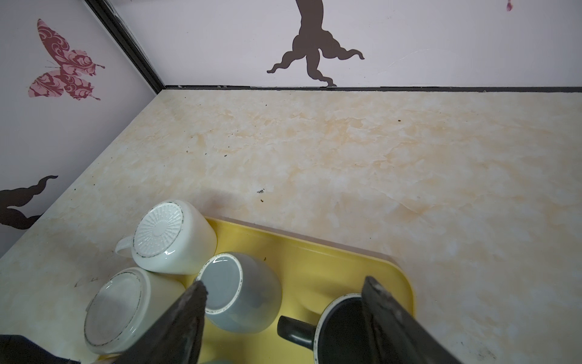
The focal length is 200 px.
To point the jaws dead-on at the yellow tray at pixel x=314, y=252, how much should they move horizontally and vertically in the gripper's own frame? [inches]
right 1.7 in, down 5.5 in
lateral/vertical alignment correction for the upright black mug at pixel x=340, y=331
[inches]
right 1.8 in, down 3.7 in
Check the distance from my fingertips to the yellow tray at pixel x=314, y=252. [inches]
8.4 in
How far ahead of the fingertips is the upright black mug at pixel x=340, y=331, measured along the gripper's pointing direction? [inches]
1.3 in
